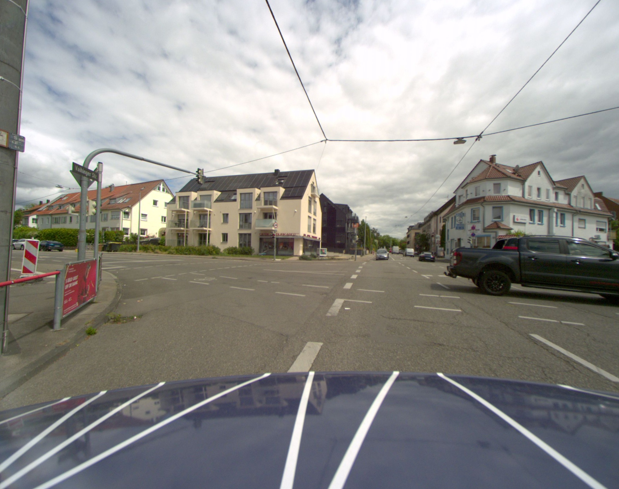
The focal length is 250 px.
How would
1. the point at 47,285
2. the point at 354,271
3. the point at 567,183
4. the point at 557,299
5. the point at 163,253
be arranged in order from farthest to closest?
the point at 567,183 > the point at 163,253 > the point at 354,271 > the point at 557,299 > the point at 47,285

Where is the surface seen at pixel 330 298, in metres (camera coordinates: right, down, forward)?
(0.62, 1.66, 7.65)

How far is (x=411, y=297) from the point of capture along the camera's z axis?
7656mm

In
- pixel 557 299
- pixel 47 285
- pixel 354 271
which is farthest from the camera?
pixel 354 271

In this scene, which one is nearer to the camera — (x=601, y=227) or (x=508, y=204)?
(x=508, y=204)

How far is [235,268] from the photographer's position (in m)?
15.7

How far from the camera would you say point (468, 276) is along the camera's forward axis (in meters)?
7.57

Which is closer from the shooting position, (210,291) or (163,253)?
(210,291)

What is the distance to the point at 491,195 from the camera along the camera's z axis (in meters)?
29.7

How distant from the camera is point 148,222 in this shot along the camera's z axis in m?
47.1

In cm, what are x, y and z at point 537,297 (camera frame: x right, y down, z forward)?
(730, 172, 794)

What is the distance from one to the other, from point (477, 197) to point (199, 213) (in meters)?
37.2

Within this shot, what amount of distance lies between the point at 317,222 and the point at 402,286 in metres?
29.9

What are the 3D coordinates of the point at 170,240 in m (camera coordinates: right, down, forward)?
(-20.99, -0.65, 37.65)

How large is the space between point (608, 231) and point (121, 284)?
5780cm

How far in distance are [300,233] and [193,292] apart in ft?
78.1

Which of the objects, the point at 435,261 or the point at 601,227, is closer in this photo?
the point at 435,261

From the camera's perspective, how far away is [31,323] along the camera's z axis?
4.69 meters

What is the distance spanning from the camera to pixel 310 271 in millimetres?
15194

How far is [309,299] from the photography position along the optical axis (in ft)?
24.7

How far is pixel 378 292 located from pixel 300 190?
87.1 ft

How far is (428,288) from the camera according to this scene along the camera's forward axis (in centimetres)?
933

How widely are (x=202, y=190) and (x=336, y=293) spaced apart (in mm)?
37071
